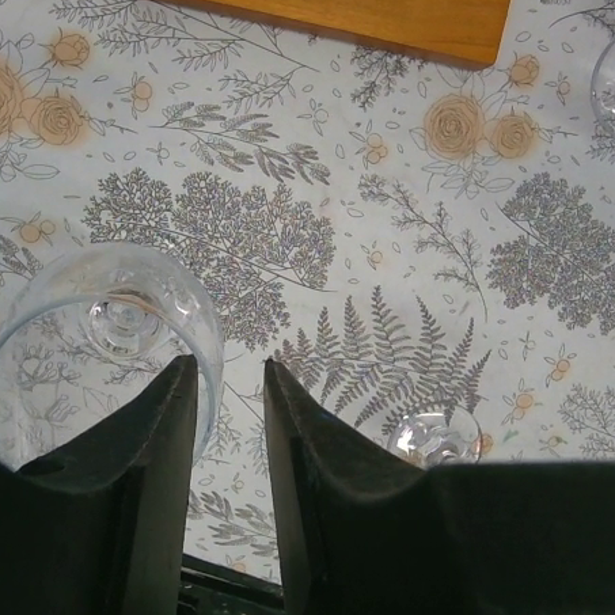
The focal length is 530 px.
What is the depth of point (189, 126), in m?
0.314
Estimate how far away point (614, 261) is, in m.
0.363
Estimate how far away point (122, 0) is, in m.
0.296
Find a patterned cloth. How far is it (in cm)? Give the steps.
Location: (431, 234)
Endpoints: (245, 23), (245, 570)
Span in the image = 570 − 23 = 547 px
Actual span ≈ 36.1 cm
Depth = focal length × actual span ÷ span in the image = 530 × 36.1 ÷ 547 = 35.0 cm
